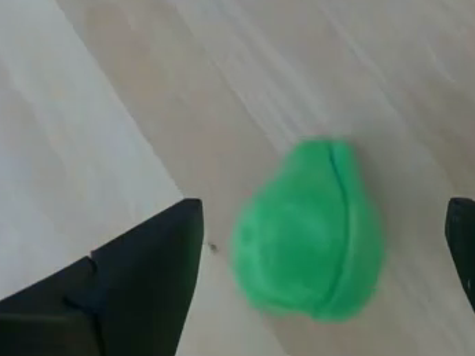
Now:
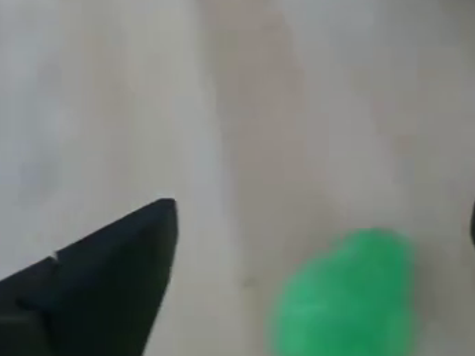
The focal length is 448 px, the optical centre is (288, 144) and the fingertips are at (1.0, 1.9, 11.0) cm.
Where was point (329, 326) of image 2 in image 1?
[287, 255]
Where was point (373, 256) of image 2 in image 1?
[317, 166]
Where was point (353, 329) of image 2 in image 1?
[312, 251]
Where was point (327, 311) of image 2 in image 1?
[281, 241]
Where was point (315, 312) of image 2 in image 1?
[269, 246]
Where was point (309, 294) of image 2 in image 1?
[259, 226]
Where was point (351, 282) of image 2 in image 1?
[301, 197]
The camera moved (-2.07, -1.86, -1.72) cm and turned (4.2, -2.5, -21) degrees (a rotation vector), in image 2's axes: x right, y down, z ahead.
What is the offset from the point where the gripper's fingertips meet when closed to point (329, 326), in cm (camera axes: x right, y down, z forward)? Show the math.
Same point in image 1: (287, 255)
Lens distortion: small
With the camera's turn undone = (287, 255) rotated by (-4.2, 2.5, 21) degrees = (260, 285)
Disparity in x = 260 - 329 = -69 px
Pixels from centre = 260 - 288 = -28 px
Depth = (focal length * move right - pixels from centre * move ahead) / disparity = (448 * (-2.07) - (-28) * (-1.72)) / (-69) = (-927.36 - 48.16) / (-69) = -975.52 / (-69) = 14.1 cm
Right of the camera = (x - centre x) * depth / focal length = (329 - 288) * 14.1 / 448 = 1.3 cm
Down from the camera = (y - centre y) * depth / focal length = (326 - 144) * 14.1 / 448 = 5.7 cm
Offset = (right, down, depth) - fingertips = (1.3, 5.7, 14.1) - (1.0, 1.9, 11.0) = (0.3, 3.8, 3.1) cm
Between the fingers? no
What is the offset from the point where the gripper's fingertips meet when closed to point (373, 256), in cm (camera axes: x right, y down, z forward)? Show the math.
Same point in image 1: (317, 166)
Lens distortion: small
With the camera's turn undone = (317, 166) rotated by (-4.2, 2.5, 21) degrees = (321, 211)
Disparity in x = 321 - 373 = -52 px
Pixels from centre = 321 - 288 = 33 px
Depth = (focal length * move right - pixels from centre * move ahead) / disparity = (448 * (-2.07) - 33 * (-1.72)) / (-52) = (-927.36 - (-56.76)) / (-52) = -870.6 / (-52) = 16.7 cm
Right of the camera = (x - centre x) * depth / focal length = (373 - 288) * 16.7 / 448 = 3.2 cm
Down from the camera = (y - centre y) * depth / focal length = (256 - 144) * 16.7 / 448 = 4.2 cm
Offset = (right, down, depth) - fingertips = (3.2, 4.2, 16.7) - (1.0, 1.9, 11.0) = (2.2, 2.3, 5.7) cm
Between the fingers? no
